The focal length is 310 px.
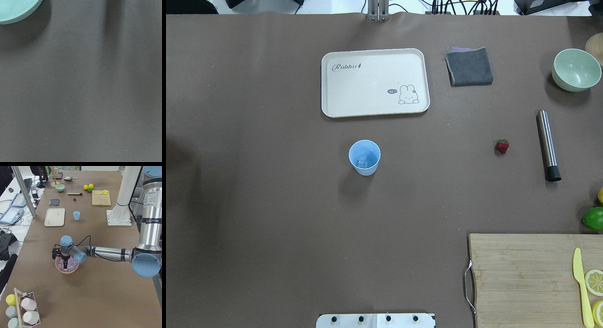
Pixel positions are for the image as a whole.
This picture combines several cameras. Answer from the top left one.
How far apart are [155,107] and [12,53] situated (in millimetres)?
217

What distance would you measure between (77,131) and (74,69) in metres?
0.09

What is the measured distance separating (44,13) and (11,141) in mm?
190

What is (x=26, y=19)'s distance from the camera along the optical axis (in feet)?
1.50

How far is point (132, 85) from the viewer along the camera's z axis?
429mm

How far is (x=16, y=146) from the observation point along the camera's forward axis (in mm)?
426

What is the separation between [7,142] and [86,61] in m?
0.16

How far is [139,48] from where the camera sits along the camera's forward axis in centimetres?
43.7

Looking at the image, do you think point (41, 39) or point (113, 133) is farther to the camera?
point (41, 39)

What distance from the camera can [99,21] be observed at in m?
0.45

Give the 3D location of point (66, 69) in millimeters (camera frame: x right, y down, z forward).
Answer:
(-20, -16, 440)

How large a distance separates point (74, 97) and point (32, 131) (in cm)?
7.6

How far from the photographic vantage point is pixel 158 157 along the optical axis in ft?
1.35

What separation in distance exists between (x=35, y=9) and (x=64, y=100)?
5.10 inches

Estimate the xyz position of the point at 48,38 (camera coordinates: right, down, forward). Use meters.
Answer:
(-0.046, -0.060, 0.449)

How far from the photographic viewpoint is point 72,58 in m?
0.44

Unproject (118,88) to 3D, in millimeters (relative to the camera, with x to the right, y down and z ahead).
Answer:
(53, 10, 430)

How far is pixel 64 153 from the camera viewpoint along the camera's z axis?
0.42 metres

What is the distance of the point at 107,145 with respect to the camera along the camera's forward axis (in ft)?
1.37
